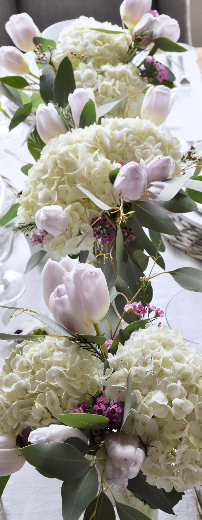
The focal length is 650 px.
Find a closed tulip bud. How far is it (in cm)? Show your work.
Position in the image: (87, 293)
Opposite edges: (80, 263), (94, 323)
Size in pixels = √((94 − 80)² + (323 − 263)²) = 62 px
True size ≈ 5.6 cm
Depth = focal length × true size / size in pixels = 650 × 5.6 / 62 = 58.7 cm
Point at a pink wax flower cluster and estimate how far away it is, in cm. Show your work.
Position in the image: (110, 230)
Opposite edges: (91, 224), (135, 237)
Size in pixels = √((135 − 91)² + (237 − 224)²) = 46 px
True size ≈ 5.8 cm
Depth = focal length × true size / size in pixels = 650 × 5.8 / 46 = 82.0 cm
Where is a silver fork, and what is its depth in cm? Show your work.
Position in the image: (183, 78)
Opposite edges: (179, 56), (186, 89)
Size in pixels = √((186 − 179)² + (89 − 56)²) = 34 px
True size ≈ 9.2 cm
Depth = focal length × true size / size in pixels = 650 × 9.2 / 34 = 175.9 cm
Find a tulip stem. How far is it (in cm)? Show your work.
Position in the image: (100, 334)
Opposite edges: (96, 323), (106, 357)
Size in pixels = √((106 − 96)² + (357 − 323)²) = 35 px
True size ≈ 3.5 cm
Depth = focal length × true size / size in pixels = 650 × 3.5 / 35 = 65.0 cm
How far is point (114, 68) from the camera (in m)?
1.015
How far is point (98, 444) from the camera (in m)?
0.594
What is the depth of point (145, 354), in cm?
59.8
